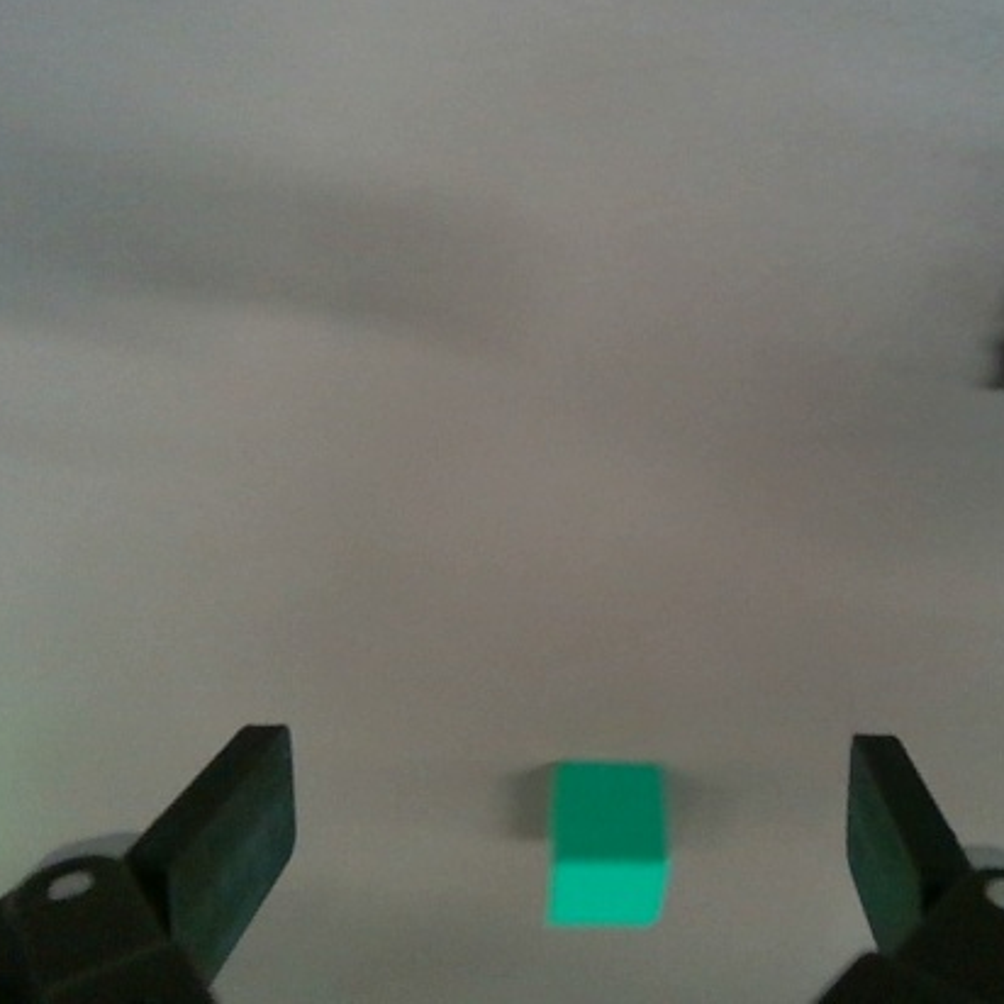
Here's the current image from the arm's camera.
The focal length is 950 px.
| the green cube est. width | 4.9 cm |
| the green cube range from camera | 41.5 cm |
